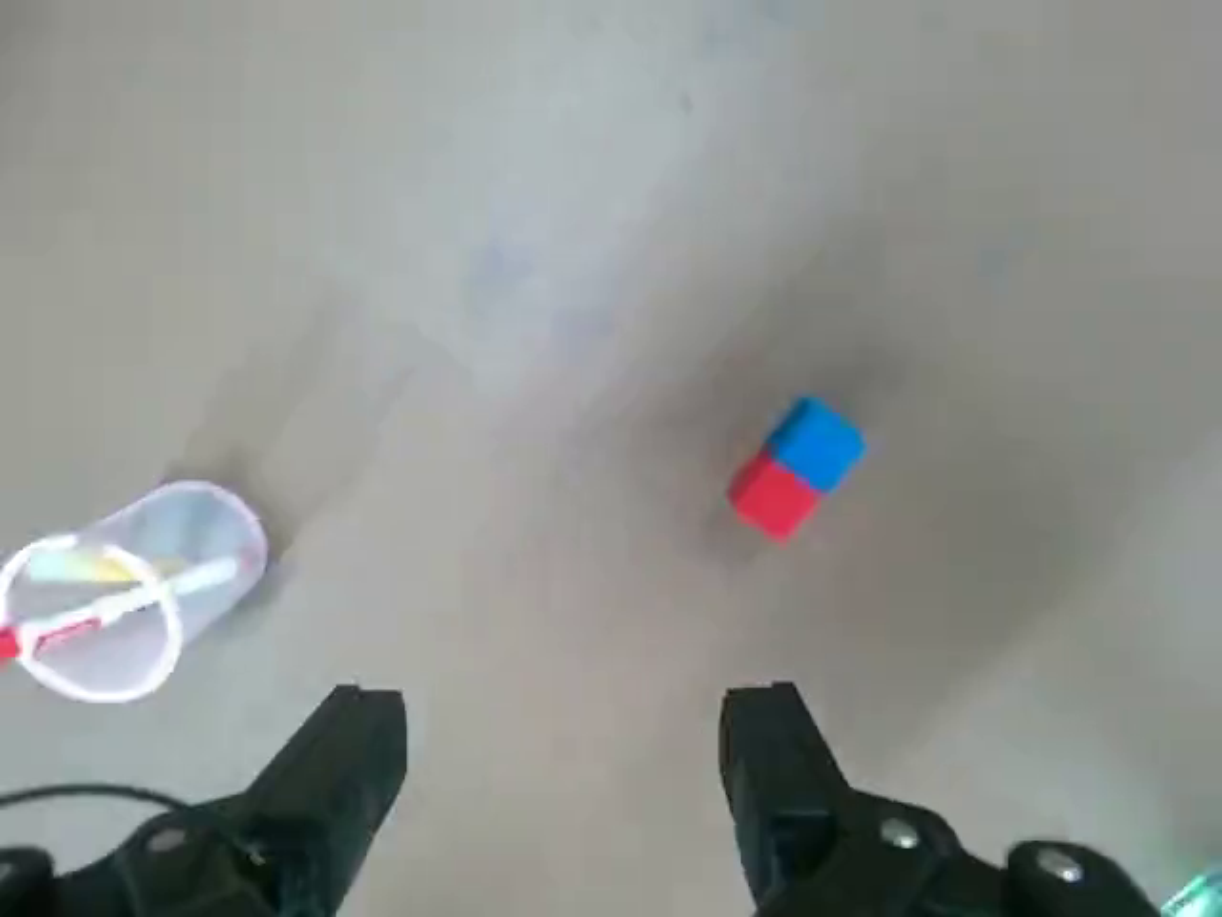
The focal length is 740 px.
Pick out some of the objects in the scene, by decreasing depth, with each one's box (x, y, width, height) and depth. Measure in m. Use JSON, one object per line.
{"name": "red cube", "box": [729, 449, 90, 92], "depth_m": 0.400}
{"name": "blue cube", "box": [768, 397, 97, 96], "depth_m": 0.389}
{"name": "clear plastic cup", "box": [0, 481, 267, 222], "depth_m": 0.372}
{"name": "red and white marker", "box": [0, 558, 241, 103], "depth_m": 0.351}

